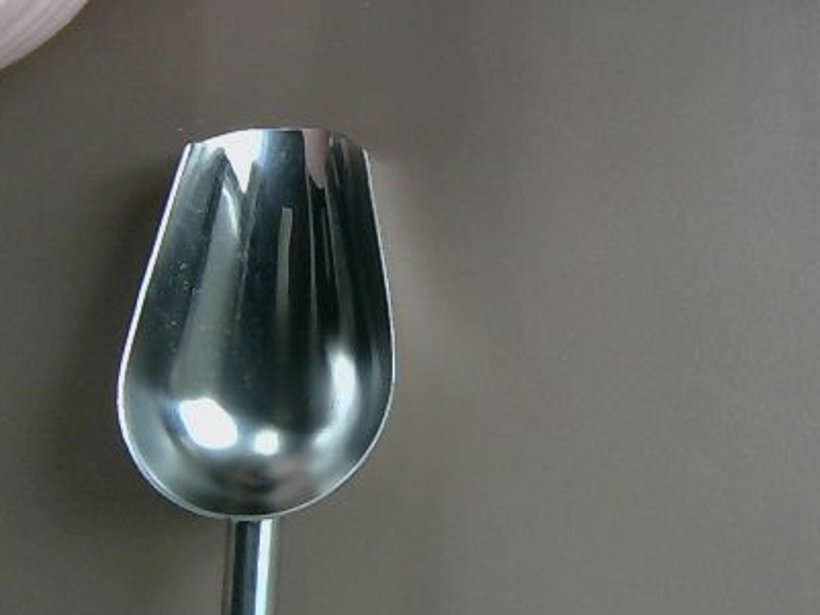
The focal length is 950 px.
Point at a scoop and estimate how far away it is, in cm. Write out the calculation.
Location: (258, 368)
Edges: (119, 399), (358, 464)
Size in pixels = √((358 − 119)² + (464 − 399)²) = 248 px
True size ≈ 8.7 cm
Depth = focal length × true size / size in pixels = 950 × 8.7 / 248 = 33.3 cm
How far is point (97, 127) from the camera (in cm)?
37.7
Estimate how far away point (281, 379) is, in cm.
34.9
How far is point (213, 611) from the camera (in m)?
0.366
